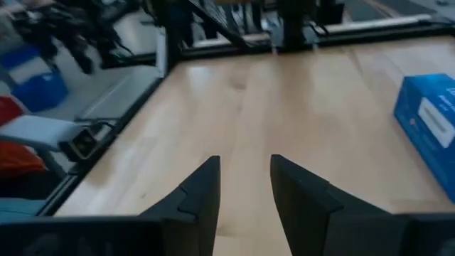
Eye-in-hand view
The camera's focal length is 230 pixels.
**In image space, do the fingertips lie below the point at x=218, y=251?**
no

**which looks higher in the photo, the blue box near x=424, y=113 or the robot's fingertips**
the blue box near x=424, y=113

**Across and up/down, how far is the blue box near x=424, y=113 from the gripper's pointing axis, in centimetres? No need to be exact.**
23 centimetres to the right, 3 centimetres down

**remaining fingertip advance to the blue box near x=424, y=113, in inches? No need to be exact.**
7 inches

